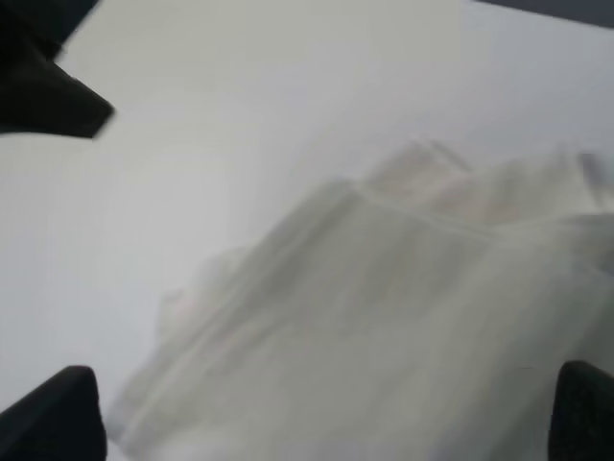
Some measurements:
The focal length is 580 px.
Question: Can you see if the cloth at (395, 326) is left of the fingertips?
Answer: No

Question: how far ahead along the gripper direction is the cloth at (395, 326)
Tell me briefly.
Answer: Along the tool axis, the cloth at (395, 326) sits beyond the tool tip by 0.178 meters.

